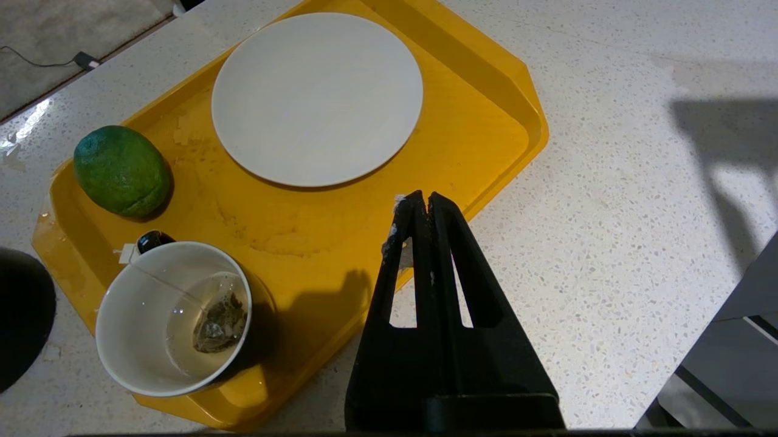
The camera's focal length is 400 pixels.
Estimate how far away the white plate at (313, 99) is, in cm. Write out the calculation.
True size ≈ 20.3 cm
Endpoints: (211, 108), (423, 91)
Size in the image = √((423 − 211)² + (108 − 91)²) = 213 px
Distance = focal length × true size ÷ size in the image = 400 × 20.3 ÷ 213 = 38.1 cm
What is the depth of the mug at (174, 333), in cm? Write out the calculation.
True size ≈ 9.4 cm
Endpoints: (174, 242), (174, 396)
Size in the image = 396 − 242 = 154 px
Distance = focal length × true size ÷ size in the image = 400 × 9.4 ÷ 154 = 24.4 cm
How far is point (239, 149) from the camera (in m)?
0.362
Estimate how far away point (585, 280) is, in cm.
33.6
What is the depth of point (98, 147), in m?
0.319
